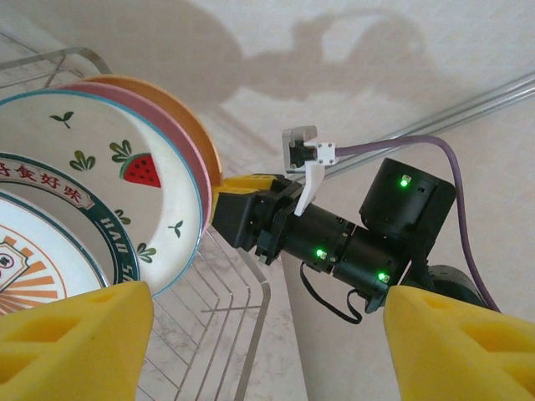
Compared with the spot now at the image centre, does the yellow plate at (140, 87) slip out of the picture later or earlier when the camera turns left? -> Later.
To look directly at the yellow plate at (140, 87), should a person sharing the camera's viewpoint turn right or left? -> Left.
